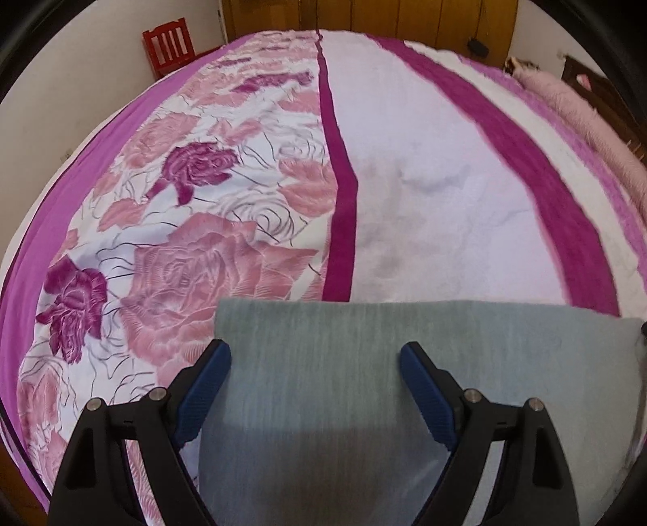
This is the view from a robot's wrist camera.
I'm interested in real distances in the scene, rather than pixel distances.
(1) Give me the direct distance from the spot at (329,325) to the spot at (385,447). Reply in plain English.
Solution: Best guess: 0.070 metres.
(2) Give me the direct distance from the spot at (424,227) to the spot at (489,205). Reply in plain English.
Solution: Best guess: 0.080 metres.
(3) Give me the direct distance from the spot at (423,285) to the spot at (488,178). Reply in plain English.
Solution: Best guess: 0.152 metres.
(4) Find which of the spot at (329,325) and the spot at (424,227) lies farther from the camera. Reply in plain English.
Solution: It's the spot at (424,227).
(5) How far does the spot at (385,447) lie from the point of view of this shot? Reply in plain English.
Solution: Looks like 0.097 metres.
